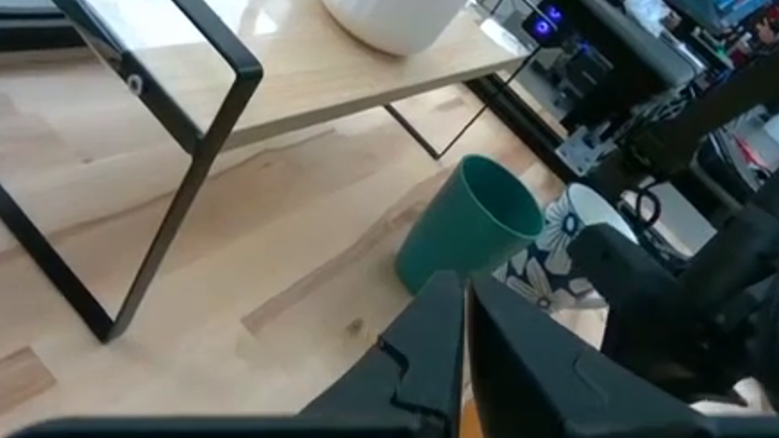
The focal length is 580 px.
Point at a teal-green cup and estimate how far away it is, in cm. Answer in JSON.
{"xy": [481, 222], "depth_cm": 36.9}
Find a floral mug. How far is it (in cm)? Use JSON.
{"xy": [540, 276], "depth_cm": 46.7}
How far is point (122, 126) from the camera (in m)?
0.34
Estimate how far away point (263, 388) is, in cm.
28.6
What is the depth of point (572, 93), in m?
0.81
